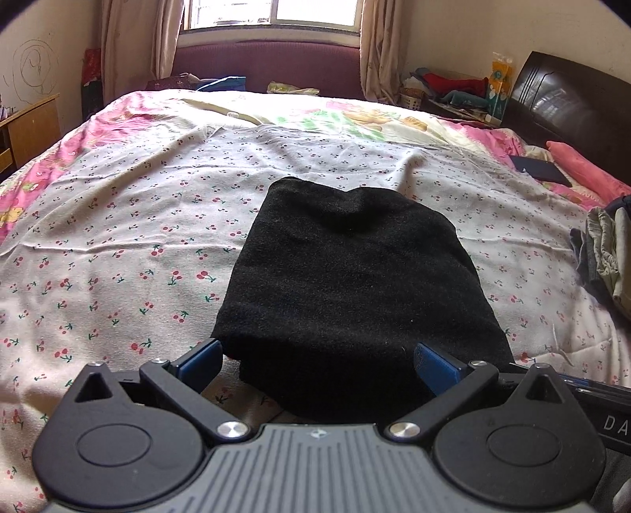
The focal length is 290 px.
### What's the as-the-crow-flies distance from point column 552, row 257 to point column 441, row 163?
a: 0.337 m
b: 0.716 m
a

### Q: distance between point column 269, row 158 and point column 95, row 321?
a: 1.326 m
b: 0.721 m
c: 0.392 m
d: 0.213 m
c

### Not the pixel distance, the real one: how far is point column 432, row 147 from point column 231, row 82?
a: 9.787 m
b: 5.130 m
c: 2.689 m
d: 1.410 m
d

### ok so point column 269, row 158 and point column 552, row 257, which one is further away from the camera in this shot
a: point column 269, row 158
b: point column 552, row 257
a

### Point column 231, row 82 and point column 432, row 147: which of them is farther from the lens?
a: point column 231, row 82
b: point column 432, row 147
a

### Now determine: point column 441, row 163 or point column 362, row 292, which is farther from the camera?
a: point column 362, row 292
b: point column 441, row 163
b

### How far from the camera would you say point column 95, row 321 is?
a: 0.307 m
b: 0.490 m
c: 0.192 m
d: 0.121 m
c

